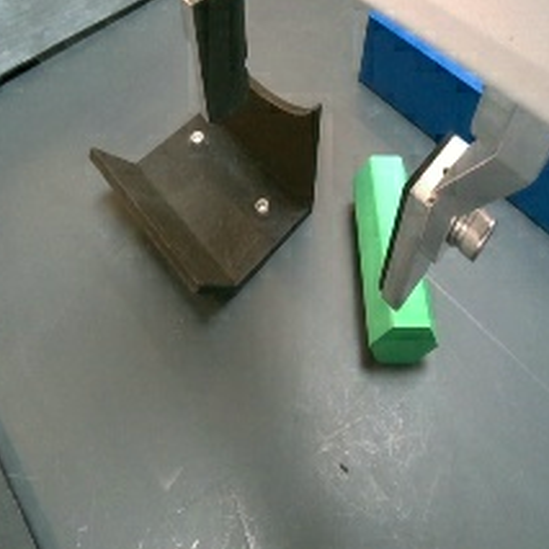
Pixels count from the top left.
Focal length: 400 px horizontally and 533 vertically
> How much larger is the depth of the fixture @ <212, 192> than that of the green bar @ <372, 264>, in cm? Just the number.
6
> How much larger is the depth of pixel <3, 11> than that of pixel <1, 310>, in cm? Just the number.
9
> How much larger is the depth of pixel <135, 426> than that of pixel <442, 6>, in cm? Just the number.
17
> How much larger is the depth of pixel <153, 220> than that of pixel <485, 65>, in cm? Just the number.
19
